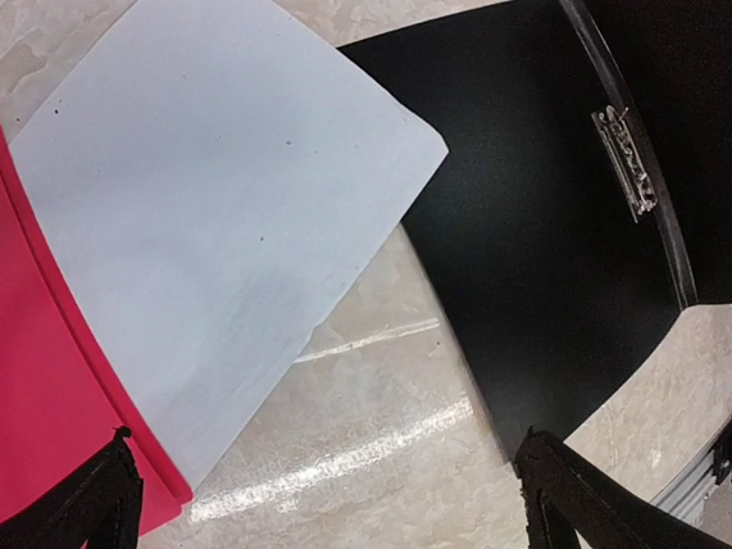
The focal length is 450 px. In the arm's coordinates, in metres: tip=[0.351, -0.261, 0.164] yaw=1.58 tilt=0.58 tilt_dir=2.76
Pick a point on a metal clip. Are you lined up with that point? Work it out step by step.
Metal clip: at (610, 125)
Where the gripper would land: (259, 357)
Offset right in the image: about 0.287 m
Offset up in the image: about 0.160 m
Image right, in the arm's axes = (cos(yaw), sin(yaw)) = (cos(1.58), sin(1.58)) = (-0.009, 1.000)
Image up, in the arm's axes = (-sin(yaw), cos(yaw)) = (-1.000, -0.009)
Move = offset right * image right + offset up * image up = 0.287 * (-0.009, 1.000) + 0.160 * (-1.000, -0.009) = (-0.163, 0.286) m
New position = tip + move = (0.351, -0.261) + (-0.163, 0.286) = (0.188, 0.025) m
Distance to move = sqrt((-0.163)^2 + 0.286^2) = 0.329 m
Lined up (within 0.02 m)? 0.329 >= 0.02, so no
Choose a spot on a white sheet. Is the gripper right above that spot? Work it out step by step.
White sheet: at (217, 171)
Where the gripper would land: (259, 357)
Offset right in the image: about -0.022 m
Offset up in the image: about 0.103 m
Image right, in the arm's axes = (cos(yaw), sin(yaw)) = (cos(1.58), sin(1.58)) = (-0.009, 1.000)
Image up, in the arm's axes = (-sin(yaw), cos(yaw)) = (-1.000, -0.009)
Move = offset right * image right + offset up * image up = -0.022 * (-0.009, 1.000) + 0.103 * (-1.000, -0.009) = (-0.103, -0.023) m
New position = tip + move = (0.351, -0.261) + (-0.103, -0.023) = (0.248, -0.284) m
Distance to move = sqrt((-0.103)^2 + (-0.023)^2) = 0.106 m
Lined up (within 0.02 m)? 0.106 >= 0.02, so no
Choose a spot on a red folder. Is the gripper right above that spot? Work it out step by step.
Red folder: at (18, 395)
Where the gripper would land: (259, 357)
Offset right in the image: about -0.138 m
Offset up in the image: about -0.021 m
Image right, in the arm's axes = (cos(yaw), sin(yaw)) = (cos(1.58), sin(1.58)) = (-0.009, 1.000)
Image up, in the arm's axes = (-sin(yaw), cos(yaw)) = (-1.000, -0.009)
Move = offset right * image right + offset up * image up = -0.138 * (-0.009, 1.000) + (-0.021) * (-1.000, -0.009) = (0.022, -0.138) m
New position = tip + move = (0.351, -0.261) + (0.022, -0.138) = (0.373, -0.399) m
Distance to move = sqrt(0.022^2 + (-0.138)^2) = 0.140 m
Lined up (within 0.02 m)? 0.140 >= 0.02, so no
